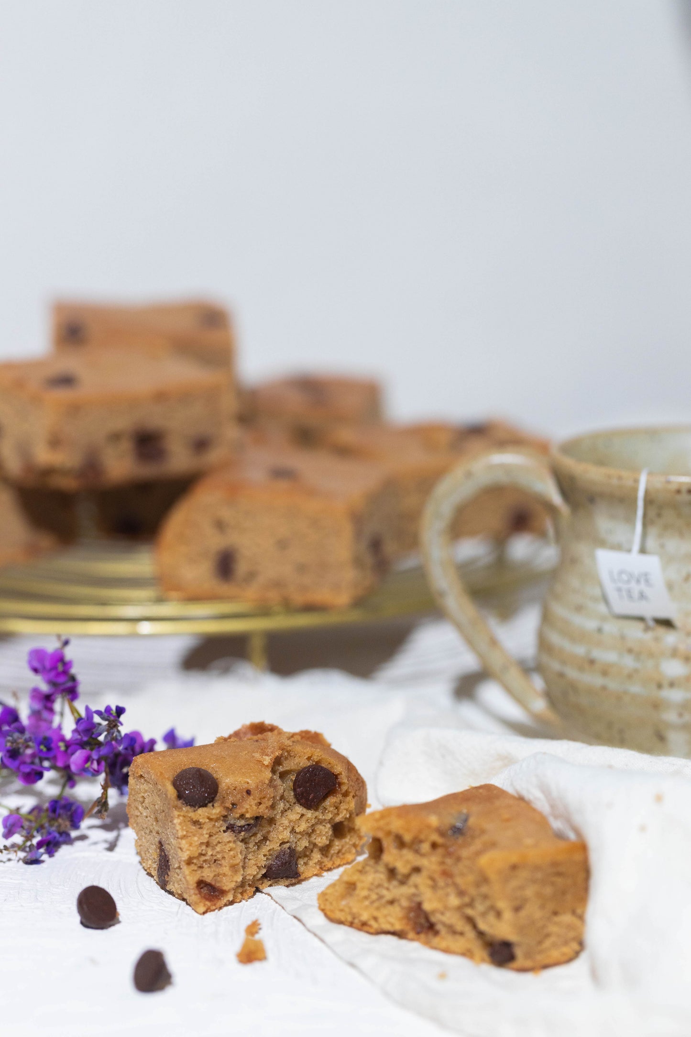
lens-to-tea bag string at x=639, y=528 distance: 20.3 inches
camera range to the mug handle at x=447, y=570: 22.4 inches
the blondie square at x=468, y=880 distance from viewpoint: 17.7 inches
